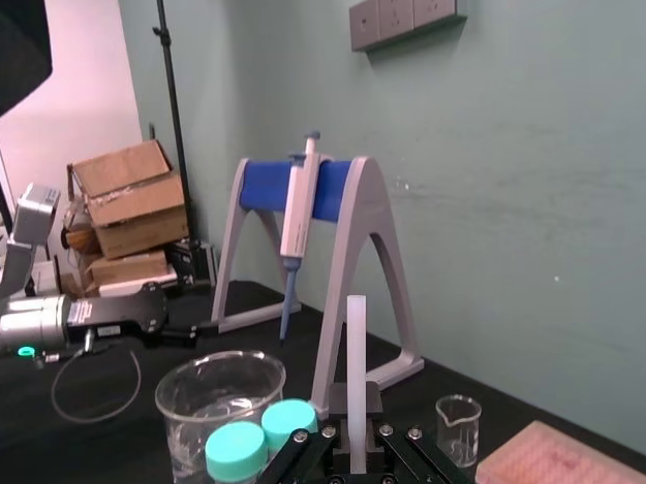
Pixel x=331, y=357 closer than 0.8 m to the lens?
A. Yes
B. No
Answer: A
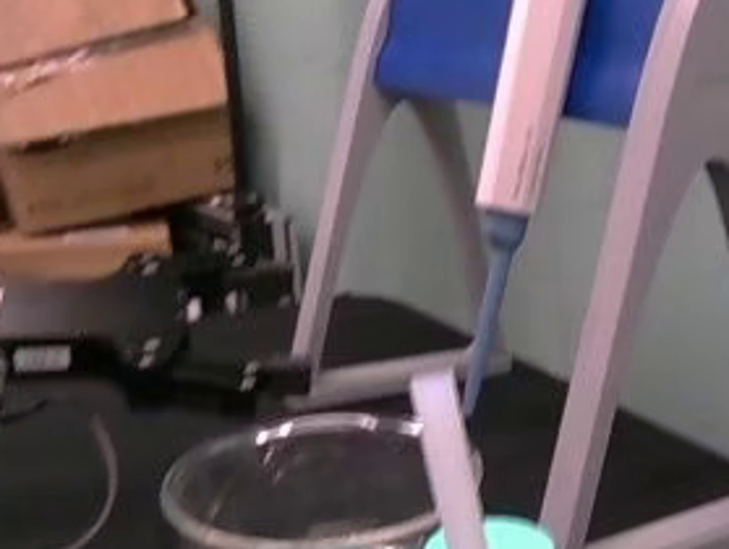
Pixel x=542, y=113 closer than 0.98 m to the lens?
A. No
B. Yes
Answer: B
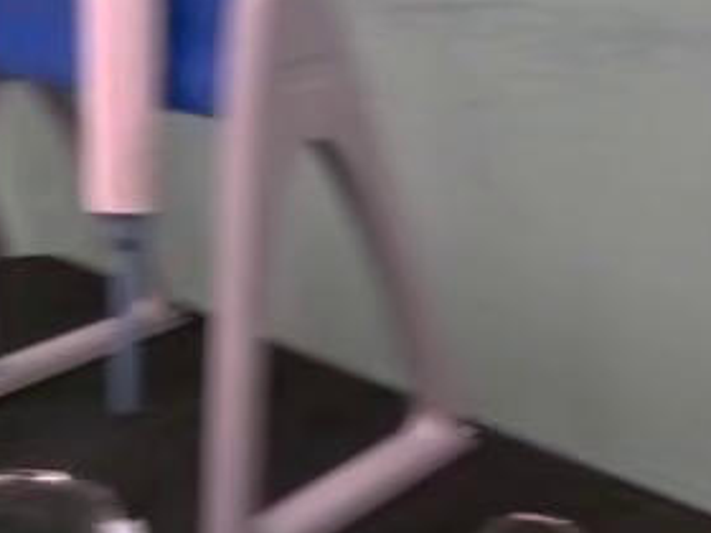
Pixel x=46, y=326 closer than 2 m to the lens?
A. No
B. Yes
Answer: B
